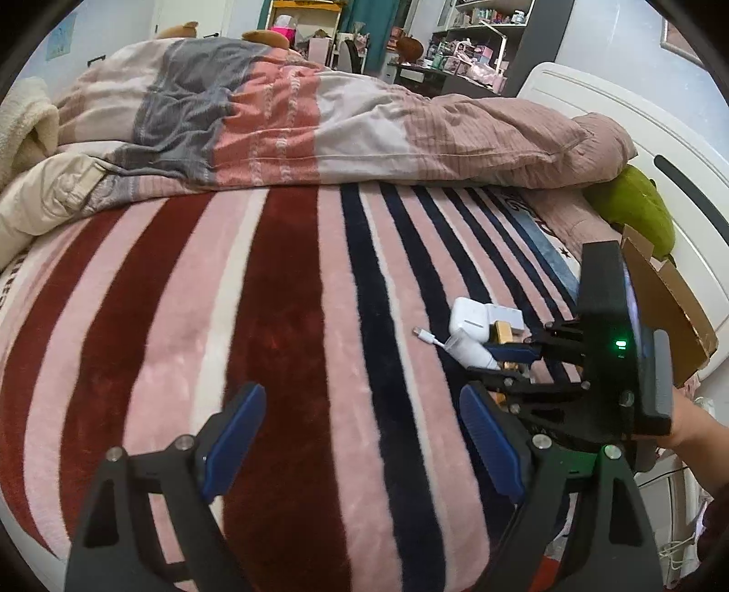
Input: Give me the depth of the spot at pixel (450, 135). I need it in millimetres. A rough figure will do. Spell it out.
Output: Four hundred four millimetres
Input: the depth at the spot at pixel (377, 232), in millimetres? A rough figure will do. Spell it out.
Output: Three hundred forty-nine millimetres
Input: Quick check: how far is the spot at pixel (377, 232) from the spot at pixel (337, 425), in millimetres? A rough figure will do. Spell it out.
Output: Two hundred forty-seven millimetres
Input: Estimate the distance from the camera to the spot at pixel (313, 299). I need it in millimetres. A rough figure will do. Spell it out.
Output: Two hundred fifty millimetres
